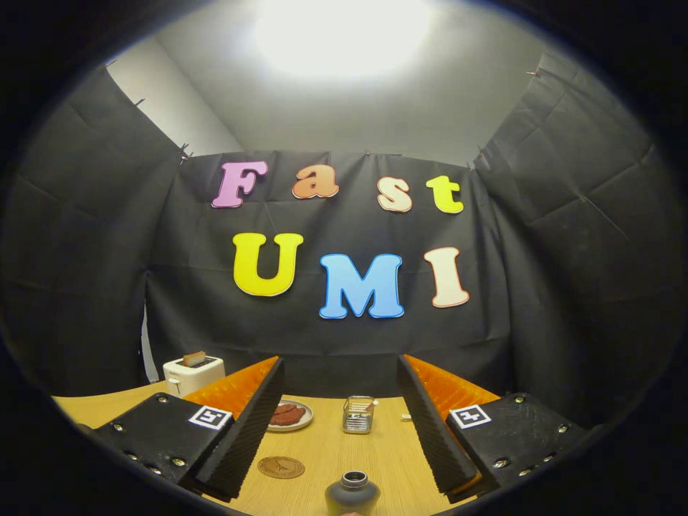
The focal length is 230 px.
The point at <443, 403> or the toaster at <193, 373>: which one is farther away from the camera?
A. the toaster at <193, 373>
B. the point at <443, 403>
Answer: A. the toaster at <193, 373>
Is the plate at <307, 418> nearer than 80 centimetres to the camera or not?
A. No
B. Yes
Answer: B. Yes
how far past the cup at <357, 415> is the point at <366, 196>, depth-wise
A. 14 centimetres
B. 30 centimetres
C. 63 centimetres
D. 133 centimetres
Answer: C. 63 centimetres
Determine whether the point at <173, 177> or the point at <494, 124> is closer to the camera.
A. the point at <494, 124>
B. the point at <173, 177>
Answer: B. the point at <173, 177>
The point at <239, 206>: more than 300 centimetres from the lens or not?
A. No
B. Yes
Answer: A. No
